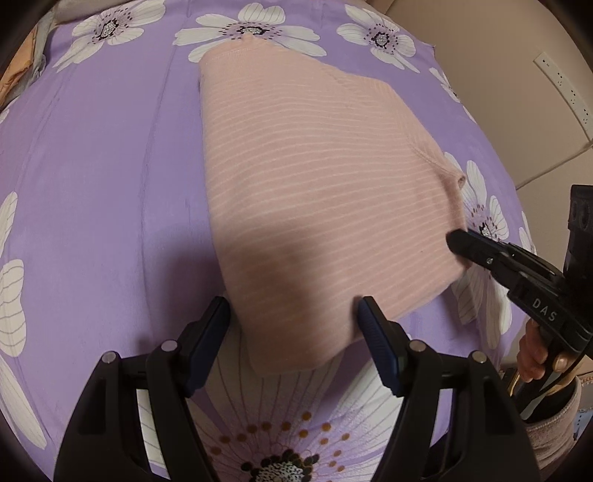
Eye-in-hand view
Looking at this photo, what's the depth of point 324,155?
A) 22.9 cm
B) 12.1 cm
B)
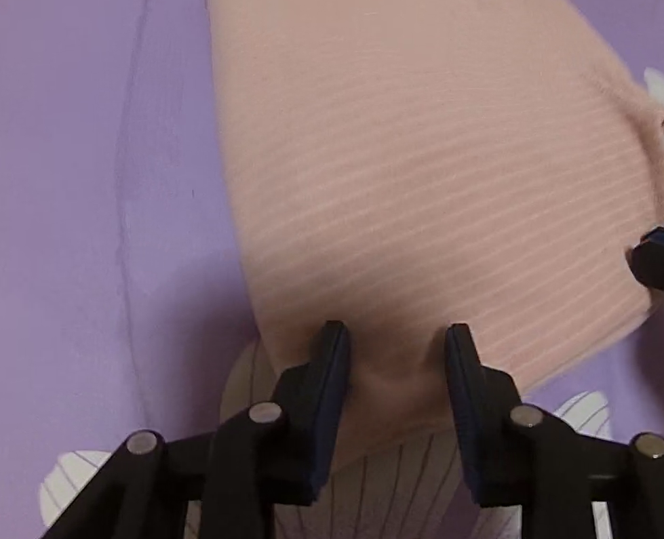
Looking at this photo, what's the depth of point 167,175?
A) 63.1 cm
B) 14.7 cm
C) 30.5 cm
B)
